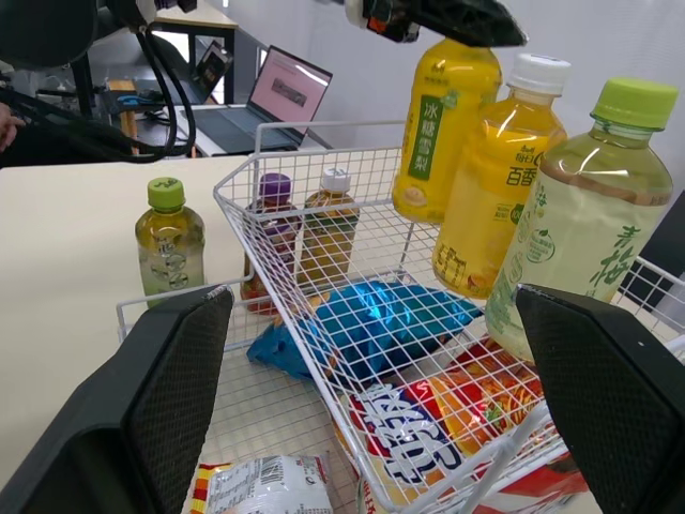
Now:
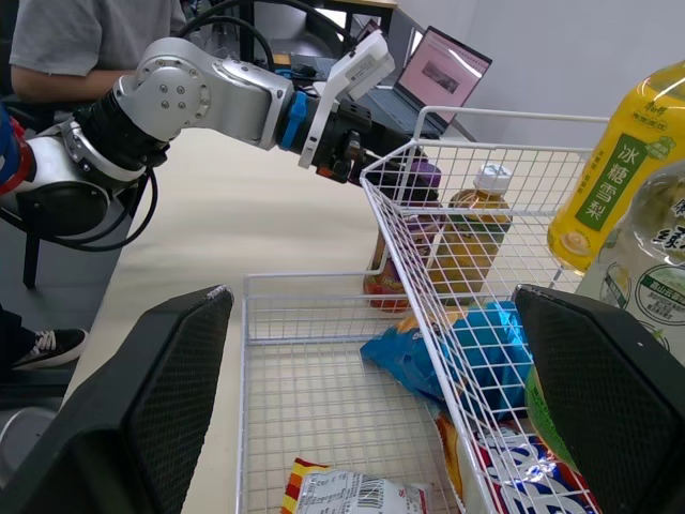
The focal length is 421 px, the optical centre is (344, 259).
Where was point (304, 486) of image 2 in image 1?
[211, 487]
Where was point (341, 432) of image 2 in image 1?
[240, 430]
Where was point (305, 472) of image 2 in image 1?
[210, 474]
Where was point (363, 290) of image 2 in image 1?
[240, 297]
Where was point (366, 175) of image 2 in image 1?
[218, 190]
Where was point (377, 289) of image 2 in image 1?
[253, 294]
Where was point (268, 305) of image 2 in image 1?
hidden
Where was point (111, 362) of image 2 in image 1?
on the gripper
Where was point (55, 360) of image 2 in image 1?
out of view
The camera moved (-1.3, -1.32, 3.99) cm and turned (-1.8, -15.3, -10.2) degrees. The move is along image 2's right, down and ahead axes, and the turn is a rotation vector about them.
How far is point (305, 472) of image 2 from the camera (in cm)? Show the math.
Match in image 1: (210, 474)
Lens distortion: small
Without the rotation = (210, 474) rotated by (1.8, 15.3, 10.2) degrees = (295, 431)
Disparity in y = 431 − 472 = -41 px
Pixels from centre = 431 − 259 = 172 px
Depth = (focal length × move down − pixels from centre × move ahead) ÷ disparity = (421 × (-1.32) − 172 × 3.99) ÷ (-41) = (-555.72 − 686.28) ÷ (-41) = -1242 ÷ (-41) = 30.3 cm
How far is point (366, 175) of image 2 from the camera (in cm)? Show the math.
Match in image 1: (218, 190)
Lens distortion: small
Without the rotation = (218, 190) rotated by (1.8, 15.3, 10.2) degrees = (348, 168)
Disparity in x = 348 − 366 = -18 px
Pixels from centre = 348 − 344 = 4 px
Depth = (focal length × move right − pixels from centre × move ahead) ÷ disparity = (421 × (-1.3) − 4 × 3.99) ÷ (-18) = (-547.3 − 15.96) ÷ (-18) = -563.26 ÷ (-18) = 31.3 cm
